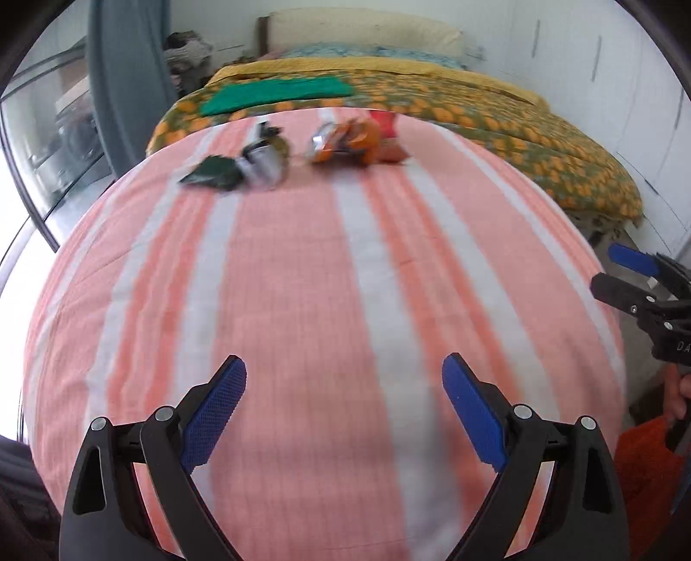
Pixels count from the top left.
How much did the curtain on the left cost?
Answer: Can't tell from a photo.
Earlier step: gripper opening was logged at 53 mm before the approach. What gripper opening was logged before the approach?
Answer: The logged gripper opening was 53 mm.
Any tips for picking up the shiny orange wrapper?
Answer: Pinch it lightly at a raised crumpled edge, since it looks thin and could slip or crush.
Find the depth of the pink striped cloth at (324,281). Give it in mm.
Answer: 166 millimetres
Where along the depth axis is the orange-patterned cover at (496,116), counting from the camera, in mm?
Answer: 490 millimetres
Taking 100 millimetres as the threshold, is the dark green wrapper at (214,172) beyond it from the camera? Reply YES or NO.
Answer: YES
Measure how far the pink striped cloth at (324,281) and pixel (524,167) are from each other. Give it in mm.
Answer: 607 millimetres
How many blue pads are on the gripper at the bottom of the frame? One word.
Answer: Two
